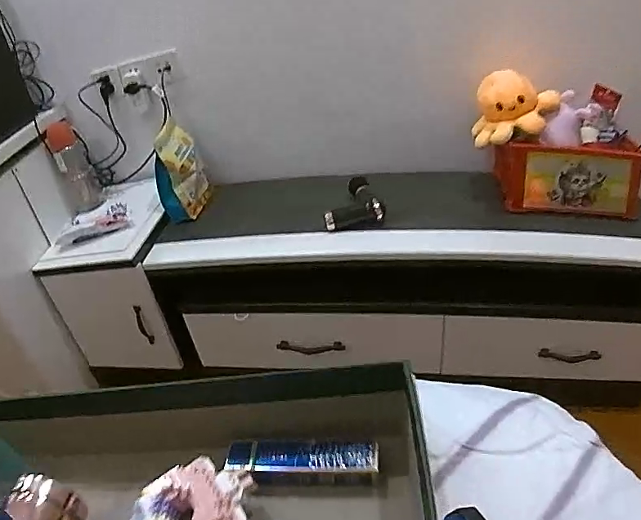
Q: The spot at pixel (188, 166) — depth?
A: ~117.1 centimetres
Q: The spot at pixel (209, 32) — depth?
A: ~111.0 centimetres
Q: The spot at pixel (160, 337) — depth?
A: ~116.6 centimetres
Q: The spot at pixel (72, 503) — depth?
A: ~20.6 centimetres
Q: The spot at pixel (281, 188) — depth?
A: ~125.0 centimetres
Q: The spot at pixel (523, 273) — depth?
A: ~95.9 centimetres
